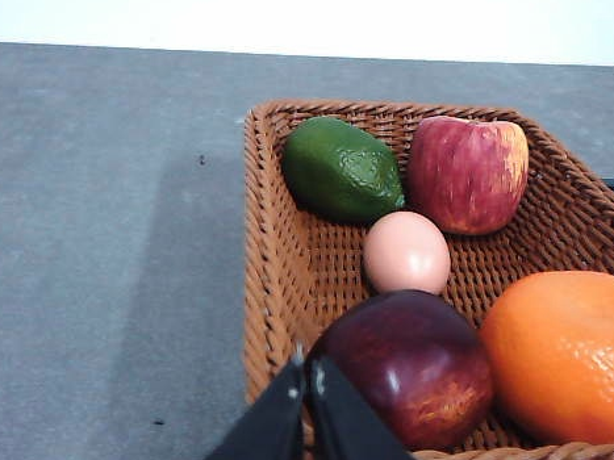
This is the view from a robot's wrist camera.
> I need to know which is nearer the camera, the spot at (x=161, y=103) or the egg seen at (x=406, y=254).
The egg seen at (x=406, y=254) is nearer.
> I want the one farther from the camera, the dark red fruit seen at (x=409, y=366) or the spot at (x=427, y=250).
The spot at (x=427, y=250), I'd say.
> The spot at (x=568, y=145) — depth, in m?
About 0.54 m from the camera.
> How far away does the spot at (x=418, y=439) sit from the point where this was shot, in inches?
I'd say 8 in.
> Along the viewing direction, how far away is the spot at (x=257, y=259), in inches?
Close to 10 in.
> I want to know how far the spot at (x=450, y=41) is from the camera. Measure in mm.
About 721 mm.
